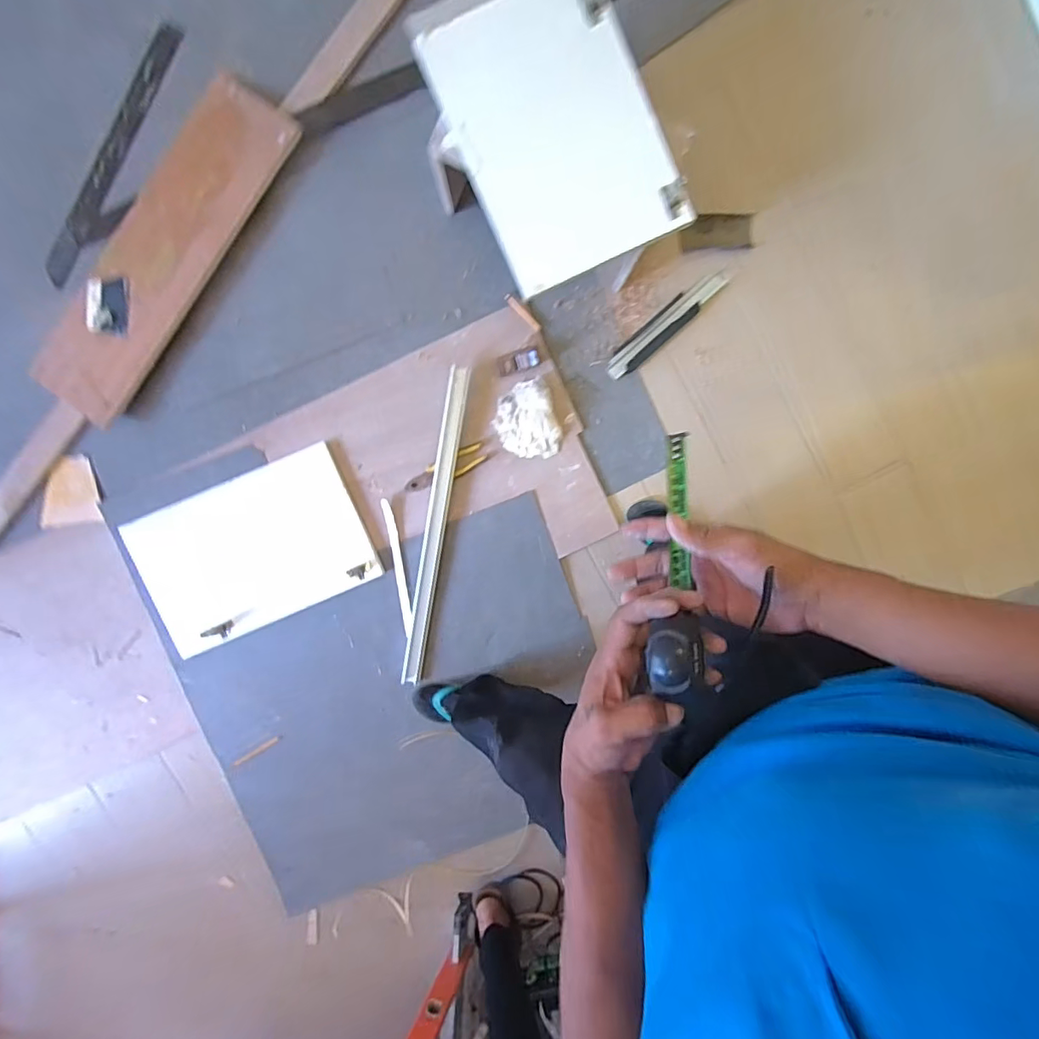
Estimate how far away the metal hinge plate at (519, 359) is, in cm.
117.3
